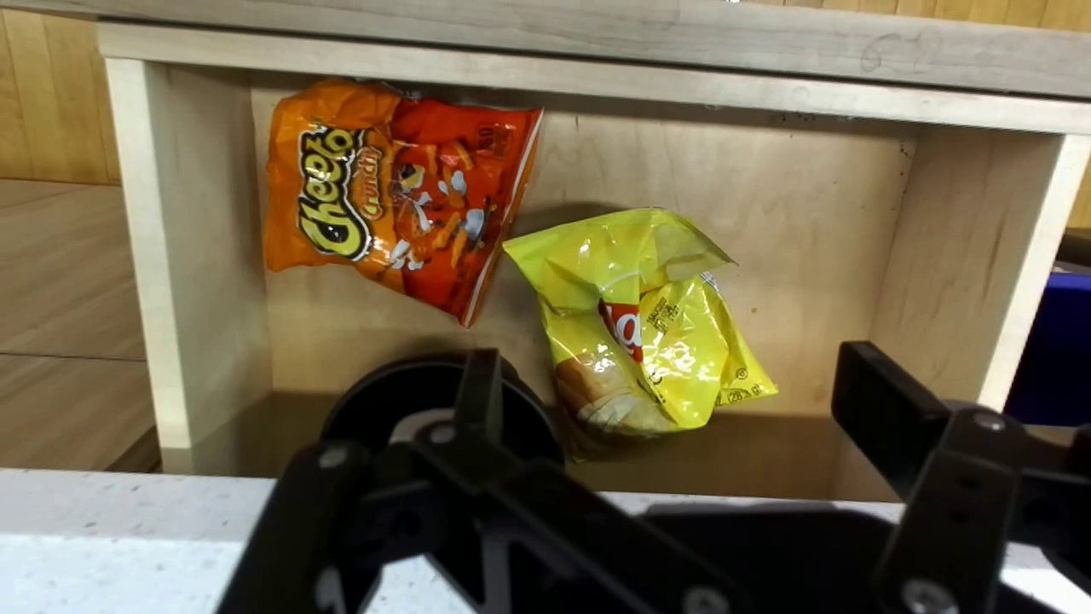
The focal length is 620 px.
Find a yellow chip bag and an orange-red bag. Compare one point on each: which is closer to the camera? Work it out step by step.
Yellow chip bag: at (653, 359), depth ≈ 34.3 cm
Orange-red bag: at (399, 171), depth ≈ 28.3 cm
Depths: 28.3 < 34.3
Closer: orange-red bag
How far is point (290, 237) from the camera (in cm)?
29.8
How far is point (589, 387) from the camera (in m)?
0.346
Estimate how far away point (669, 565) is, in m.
0.075
